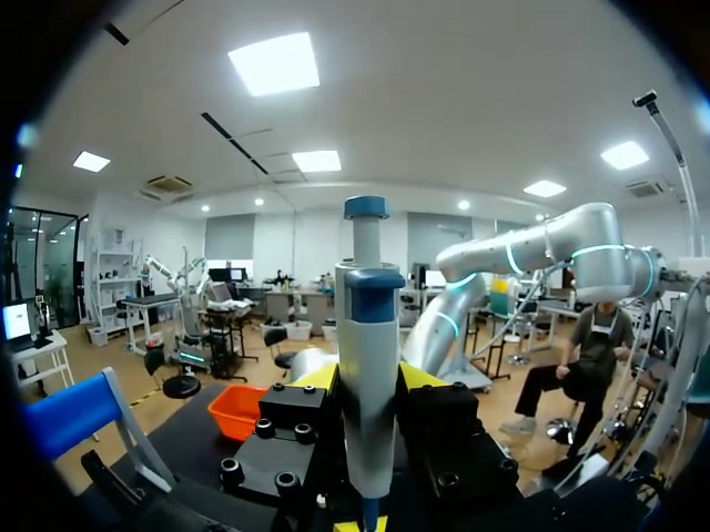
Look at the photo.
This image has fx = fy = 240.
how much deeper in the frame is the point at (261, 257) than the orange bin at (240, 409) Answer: 4.62 metres
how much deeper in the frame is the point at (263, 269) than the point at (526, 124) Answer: 3.59 metres
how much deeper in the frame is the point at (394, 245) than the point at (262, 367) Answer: 2.91 metres
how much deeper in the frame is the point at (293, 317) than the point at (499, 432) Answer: 2.66 metres
